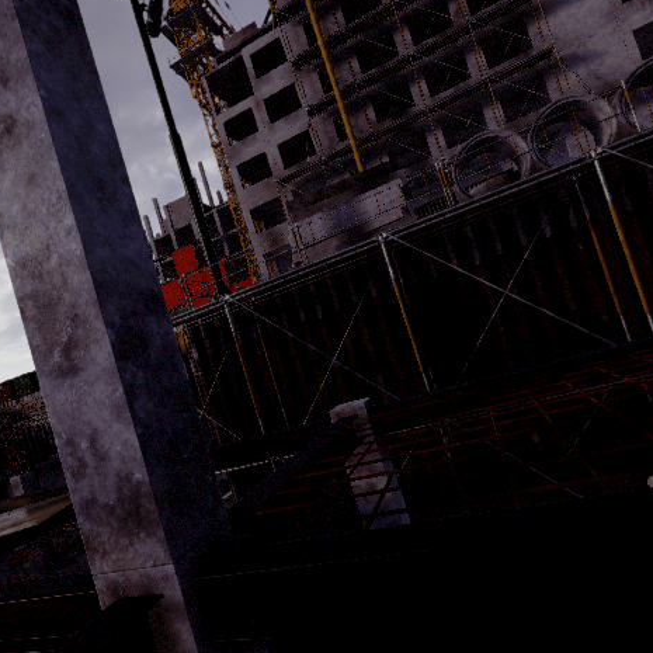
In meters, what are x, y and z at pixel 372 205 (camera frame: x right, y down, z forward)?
(1.41, -3.83, 14.82)

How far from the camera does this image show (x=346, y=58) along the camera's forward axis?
36.0 meters

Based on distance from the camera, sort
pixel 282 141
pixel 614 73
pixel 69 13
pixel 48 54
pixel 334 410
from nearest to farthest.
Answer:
pixel 48 54 → pixel 69 13 → pixel 334 410 → pixel 614 73 → pixel 282 141

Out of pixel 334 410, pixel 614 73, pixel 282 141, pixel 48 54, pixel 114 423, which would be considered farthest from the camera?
pixel 282 141

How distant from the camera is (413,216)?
1471 cm

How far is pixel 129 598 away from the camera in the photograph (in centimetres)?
236

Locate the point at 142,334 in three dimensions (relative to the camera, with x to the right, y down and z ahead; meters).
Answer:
(-1.13, 0.05, 2.66)

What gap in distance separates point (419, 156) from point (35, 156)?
137ft

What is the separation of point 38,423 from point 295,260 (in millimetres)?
29821

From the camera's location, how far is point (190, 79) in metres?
54.6

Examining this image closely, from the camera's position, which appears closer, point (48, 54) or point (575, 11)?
point (48, 54)

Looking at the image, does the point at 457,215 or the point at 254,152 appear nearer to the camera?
the point at 457,215

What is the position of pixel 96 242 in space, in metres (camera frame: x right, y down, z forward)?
(-1.35, -0.49, 2.53)

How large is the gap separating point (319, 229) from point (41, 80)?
13006mm

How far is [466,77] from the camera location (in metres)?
38.5

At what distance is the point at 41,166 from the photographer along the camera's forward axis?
2.50 meters

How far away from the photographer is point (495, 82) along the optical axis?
107 feet

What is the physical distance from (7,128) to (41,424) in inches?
1681

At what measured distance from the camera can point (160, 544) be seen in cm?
232

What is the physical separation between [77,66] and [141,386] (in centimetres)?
217

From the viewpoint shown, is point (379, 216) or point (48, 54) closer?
point (48, 54)

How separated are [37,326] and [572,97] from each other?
12.0m

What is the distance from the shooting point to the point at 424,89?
113 ft
